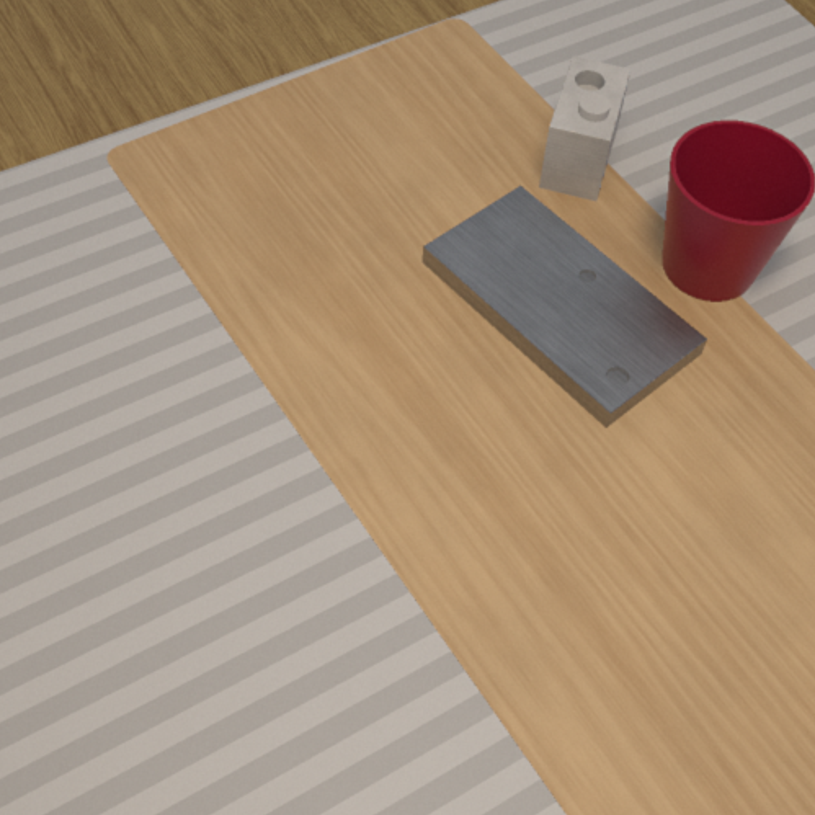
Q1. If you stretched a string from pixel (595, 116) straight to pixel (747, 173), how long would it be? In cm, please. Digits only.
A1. 10.5

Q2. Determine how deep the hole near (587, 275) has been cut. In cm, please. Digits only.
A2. 0.3

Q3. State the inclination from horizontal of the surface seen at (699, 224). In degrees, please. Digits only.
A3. 81

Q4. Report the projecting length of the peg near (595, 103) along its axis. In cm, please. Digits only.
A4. 0.7

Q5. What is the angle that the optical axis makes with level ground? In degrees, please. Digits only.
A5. 56

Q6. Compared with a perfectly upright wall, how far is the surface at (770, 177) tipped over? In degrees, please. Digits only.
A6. 9

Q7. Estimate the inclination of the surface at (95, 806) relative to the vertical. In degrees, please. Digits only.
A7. 90

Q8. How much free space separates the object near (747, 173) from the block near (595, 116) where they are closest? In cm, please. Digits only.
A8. 5.0

